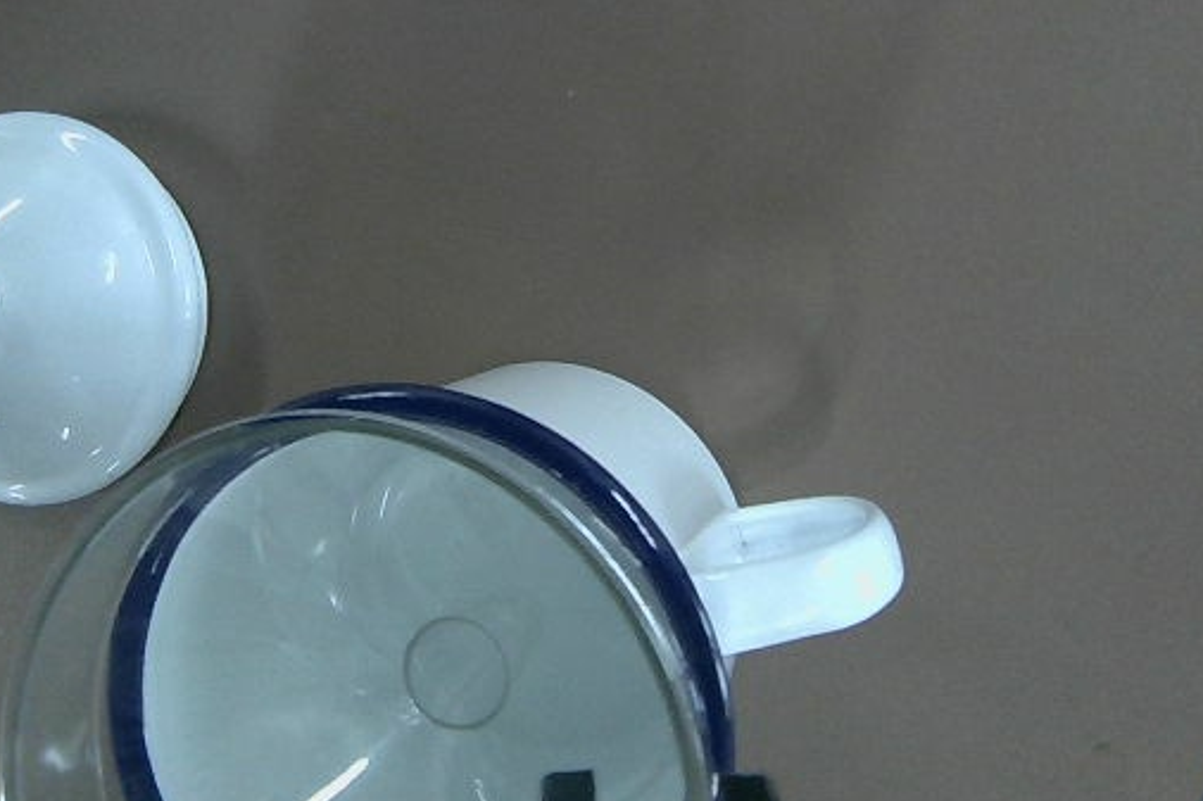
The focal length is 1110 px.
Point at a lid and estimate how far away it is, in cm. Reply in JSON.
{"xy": [36, 298], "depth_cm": 29.4}
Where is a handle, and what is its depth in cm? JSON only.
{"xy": [785, 571], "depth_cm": 19.6}
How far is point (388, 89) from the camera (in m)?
0.287
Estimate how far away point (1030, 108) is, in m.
0.248
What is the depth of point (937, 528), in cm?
25.4
